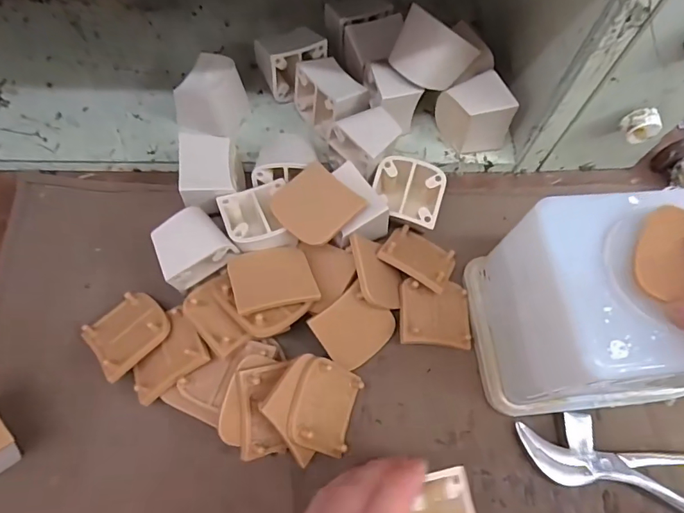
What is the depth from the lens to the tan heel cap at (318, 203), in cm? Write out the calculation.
Edge pixels: (288, 231), (340, 181)
Real size across the line of sight ≈ 5.0 cm
Size in pixels = √((340 − 288)² + (231 − 181)²) = 72 px
Focal length ≈ 440 px
Distance from the camera = focal length × real size / size in pixels = 440 × 5.0 / 72 = 30.6 cm
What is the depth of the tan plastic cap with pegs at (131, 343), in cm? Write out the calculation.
Edge pixels: (96, 357), (161, 306)
Real size across the line of sight ≈ 5.5 cm
Size in pixels = √((161 − 96)² + (357 − 306)²) = 83 px
Distance from the camera = focal length × real size / size in pixels = 440 × 5.5 / 83 = 29.2 cm
